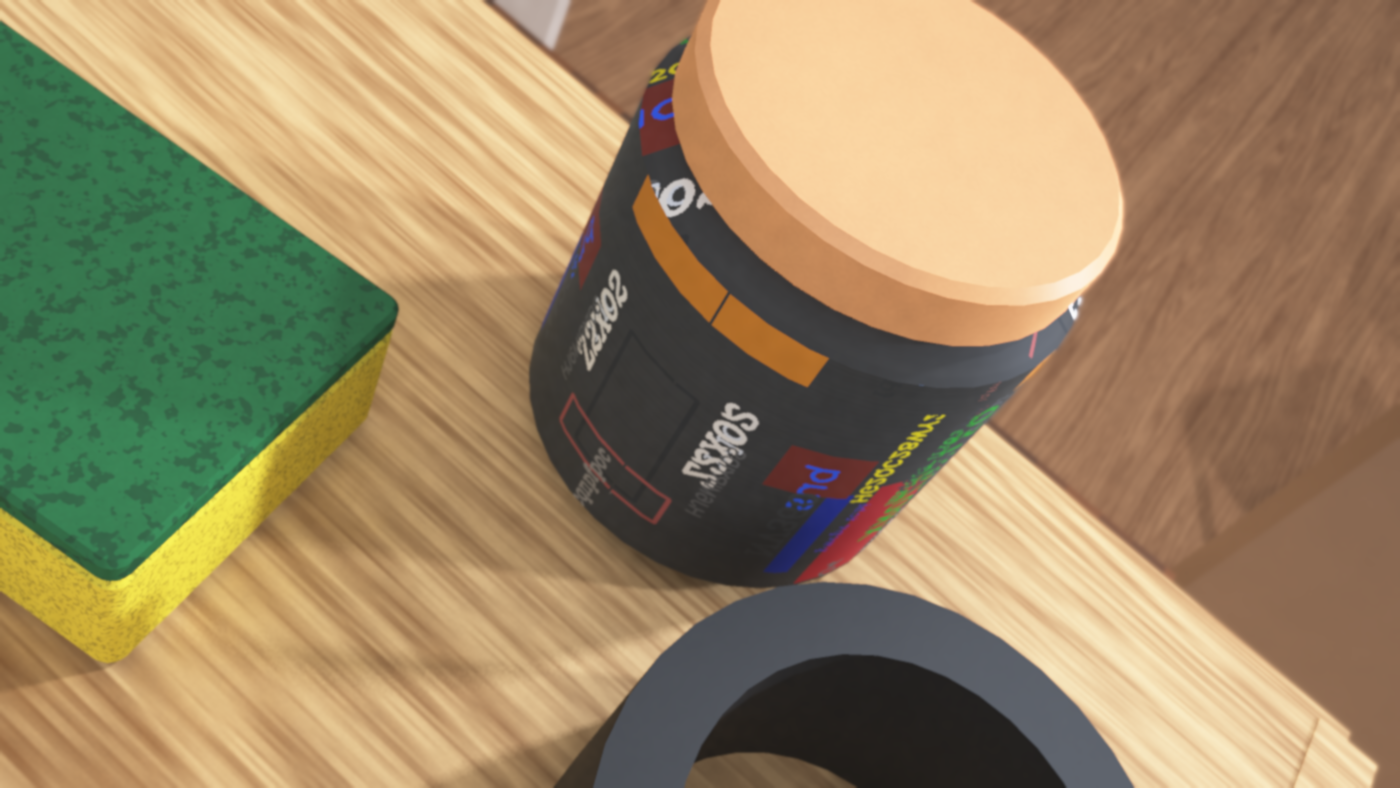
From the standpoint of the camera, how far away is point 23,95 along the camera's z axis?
236 millimetres

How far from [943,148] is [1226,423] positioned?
2.42 m

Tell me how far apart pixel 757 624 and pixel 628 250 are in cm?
6.8

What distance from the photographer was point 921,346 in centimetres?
21.4

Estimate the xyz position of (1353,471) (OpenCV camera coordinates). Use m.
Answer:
(0.714, 0.085, 1.423)

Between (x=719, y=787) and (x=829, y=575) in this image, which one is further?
(x=829, y=575)

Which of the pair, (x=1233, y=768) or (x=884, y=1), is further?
(x=1233, y=768)

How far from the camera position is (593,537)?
0.893 ft

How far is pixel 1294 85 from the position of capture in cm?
331.7

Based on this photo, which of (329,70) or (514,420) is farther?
(329,70)

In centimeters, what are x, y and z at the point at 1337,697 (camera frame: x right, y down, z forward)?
(78.0, 37.1, 159.4)

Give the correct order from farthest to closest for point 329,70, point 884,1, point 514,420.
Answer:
point 329,70 → point 514,420 → point 884,1

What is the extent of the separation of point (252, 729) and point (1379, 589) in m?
1.53

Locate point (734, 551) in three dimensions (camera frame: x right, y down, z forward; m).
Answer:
(0.007, 0.031, 0.259)

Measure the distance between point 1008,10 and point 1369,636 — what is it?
1.90 meters

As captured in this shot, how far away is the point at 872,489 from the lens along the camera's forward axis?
24.4cm

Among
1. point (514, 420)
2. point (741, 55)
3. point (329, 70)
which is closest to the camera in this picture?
point (741, 55)

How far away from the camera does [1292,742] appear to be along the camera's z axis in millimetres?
310

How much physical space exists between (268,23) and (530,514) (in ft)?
0.48

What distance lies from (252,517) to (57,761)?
51mm

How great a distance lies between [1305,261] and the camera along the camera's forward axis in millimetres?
2867

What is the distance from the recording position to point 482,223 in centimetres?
31.0

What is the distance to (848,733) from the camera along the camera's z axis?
24.8cm
